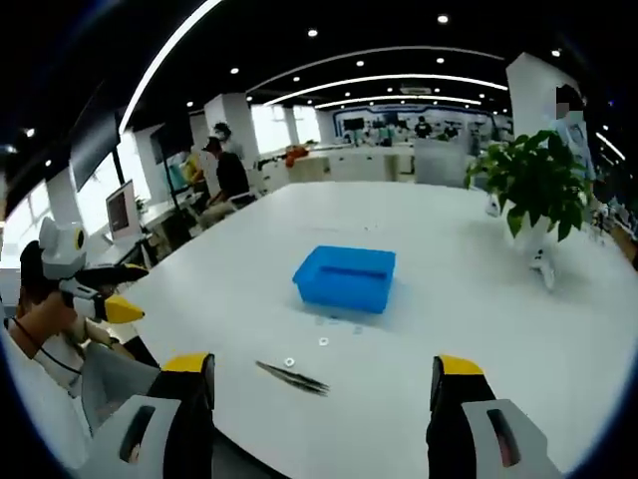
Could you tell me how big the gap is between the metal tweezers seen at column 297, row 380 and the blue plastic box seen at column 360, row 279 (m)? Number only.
0.133
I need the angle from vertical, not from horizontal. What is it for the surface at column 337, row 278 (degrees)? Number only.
87
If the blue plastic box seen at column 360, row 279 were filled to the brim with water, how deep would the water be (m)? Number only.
0.049
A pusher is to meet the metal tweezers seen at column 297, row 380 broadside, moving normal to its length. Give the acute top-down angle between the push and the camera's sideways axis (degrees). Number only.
62
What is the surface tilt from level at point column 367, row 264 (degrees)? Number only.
79
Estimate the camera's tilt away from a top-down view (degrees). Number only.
63
